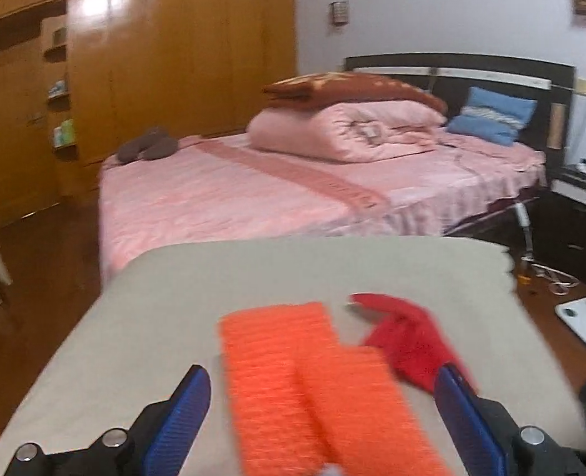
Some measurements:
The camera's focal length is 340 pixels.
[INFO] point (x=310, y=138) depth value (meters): 1.209
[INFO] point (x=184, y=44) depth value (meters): 2.709
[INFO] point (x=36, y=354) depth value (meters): 1.060
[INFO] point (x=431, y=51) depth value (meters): 1.969
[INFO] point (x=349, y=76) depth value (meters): 1.244
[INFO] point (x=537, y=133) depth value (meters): 1.435
